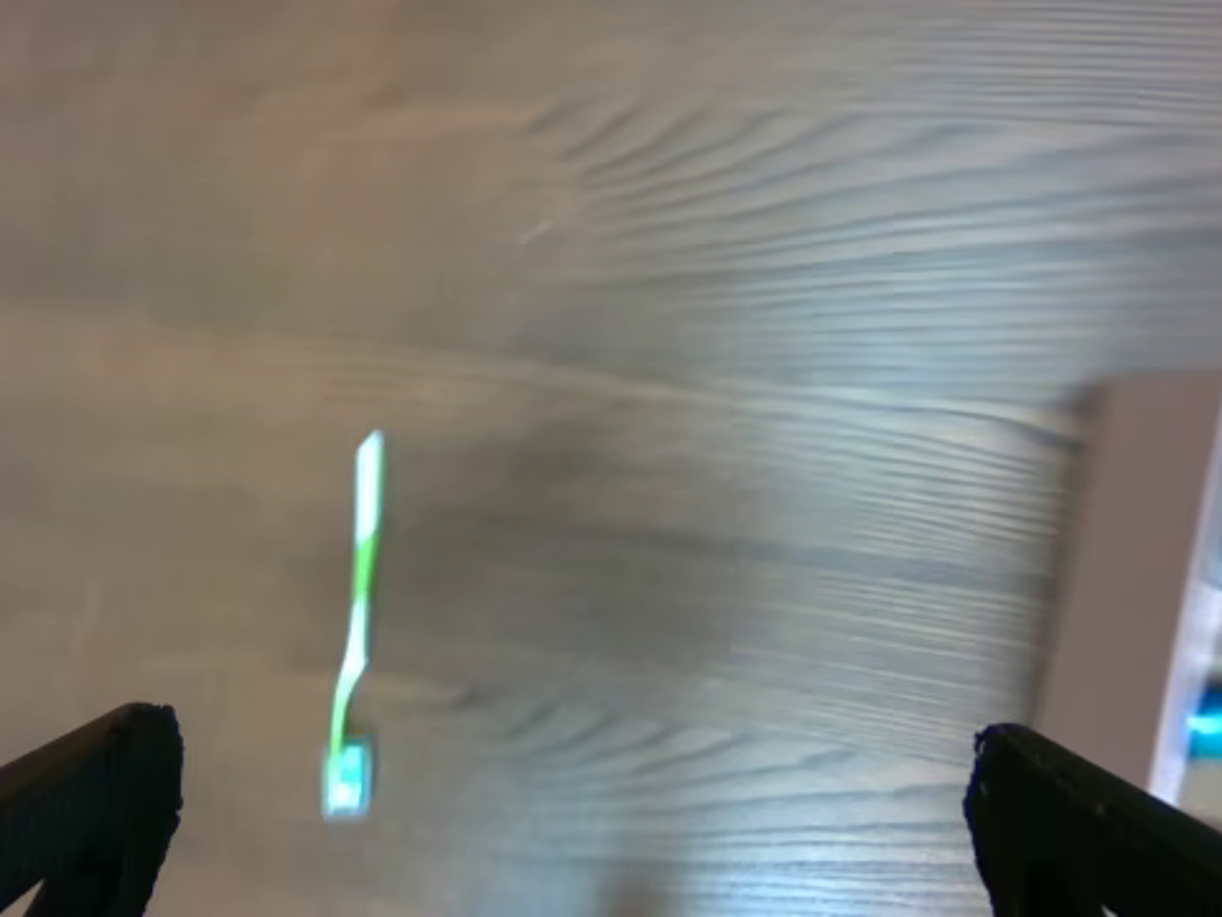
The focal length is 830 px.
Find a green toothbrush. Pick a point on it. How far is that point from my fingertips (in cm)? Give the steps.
Where the fingertips would meet: pixel (562, 753), depth ≈ 9.5 cm
Green toothbrush: pixel (350, 760), depth ≈ 42.1 cm
Forward = object depth - fingertip depth = 42.1 - 9.5 = 32.6 cm
Right of the fingertips ≈ -11.2 cm
Down from the fingertips ≈ 11.9 cm
Distance = √(forward² + right² + down²) = √(32.6² + (-11.2)² + 11.9²) = 36.5 cm
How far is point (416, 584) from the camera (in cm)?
40.9
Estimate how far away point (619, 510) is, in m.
0.39
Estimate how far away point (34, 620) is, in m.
0.45
